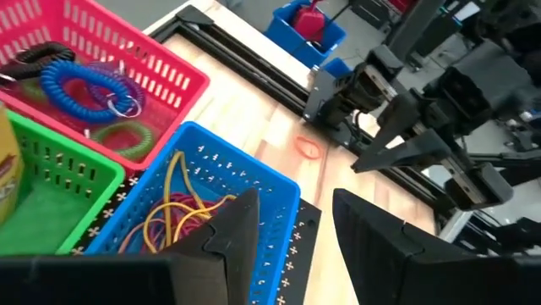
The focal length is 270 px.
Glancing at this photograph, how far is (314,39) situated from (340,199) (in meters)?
2.25

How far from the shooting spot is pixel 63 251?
0.454ft

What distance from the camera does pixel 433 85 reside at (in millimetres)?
259

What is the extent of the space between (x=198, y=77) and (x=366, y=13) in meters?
3.93

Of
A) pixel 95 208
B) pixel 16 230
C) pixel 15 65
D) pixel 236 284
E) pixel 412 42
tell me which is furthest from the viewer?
pixel 412 42

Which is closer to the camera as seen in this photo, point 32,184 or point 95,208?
point 95,208

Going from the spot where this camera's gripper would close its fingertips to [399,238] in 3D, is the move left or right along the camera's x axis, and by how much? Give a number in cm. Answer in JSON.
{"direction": "right", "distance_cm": 2.0}

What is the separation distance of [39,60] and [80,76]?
43mm

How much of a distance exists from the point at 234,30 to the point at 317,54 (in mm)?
1280

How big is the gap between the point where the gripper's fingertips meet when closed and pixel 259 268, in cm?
12.0

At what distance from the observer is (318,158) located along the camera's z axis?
56.4 cm

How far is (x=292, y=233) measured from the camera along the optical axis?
28.0cm

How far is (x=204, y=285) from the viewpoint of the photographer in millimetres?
47

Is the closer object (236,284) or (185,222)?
(236,284)

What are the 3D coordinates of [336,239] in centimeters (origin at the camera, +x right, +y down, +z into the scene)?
(11.2, 14.8, 48.3)

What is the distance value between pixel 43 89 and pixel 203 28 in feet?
1.43

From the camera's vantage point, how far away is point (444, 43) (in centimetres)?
379.5

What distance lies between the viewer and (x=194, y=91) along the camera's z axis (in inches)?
9.95

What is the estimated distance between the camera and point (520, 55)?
0.723ft

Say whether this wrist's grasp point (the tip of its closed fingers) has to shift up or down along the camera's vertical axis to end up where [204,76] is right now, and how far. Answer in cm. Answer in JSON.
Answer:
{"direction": "up", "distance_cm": 8.9}

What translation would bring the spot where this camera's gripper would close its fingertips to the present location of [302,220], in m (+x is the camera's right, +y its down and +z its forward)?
(0.022, 0.051, 0.185)

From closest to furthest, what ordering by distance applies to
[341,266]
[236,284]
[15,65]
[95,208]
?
[236,284]
[95,208]
[15,65]
[341,266]

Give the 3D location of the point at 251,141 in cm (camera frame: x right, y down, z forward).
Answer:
(-3.8, -2.4, 49.8)

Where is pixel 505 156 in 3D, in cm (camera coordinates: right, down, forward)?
(46.4, 0.2, 53.8)

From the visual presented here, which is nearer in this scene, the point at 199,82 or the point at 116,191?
the point at 116,191

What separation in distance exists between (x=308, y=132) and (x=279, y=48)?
0.24 metres

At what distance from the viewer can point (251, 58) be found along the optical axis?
0.60 meters
